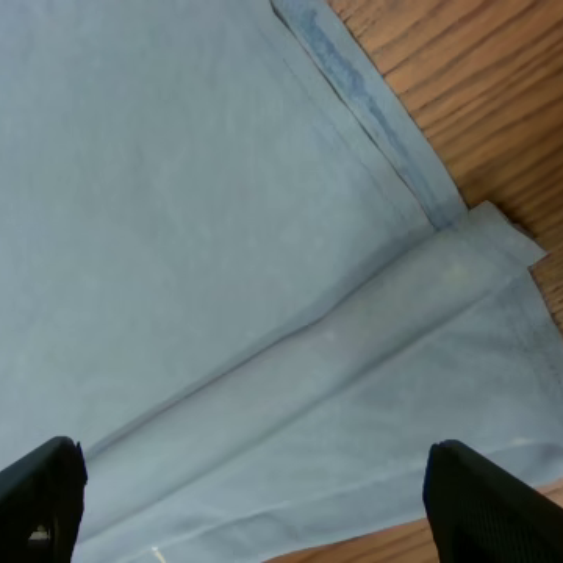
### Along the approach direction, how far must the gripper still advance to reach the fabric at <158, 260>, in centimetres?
17 centimetres

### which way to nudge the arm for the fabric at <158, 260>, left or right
Left

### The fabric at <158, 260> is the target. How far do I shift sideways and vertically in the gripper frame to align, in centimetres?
5 centimetres to the left, 3 centimetres down

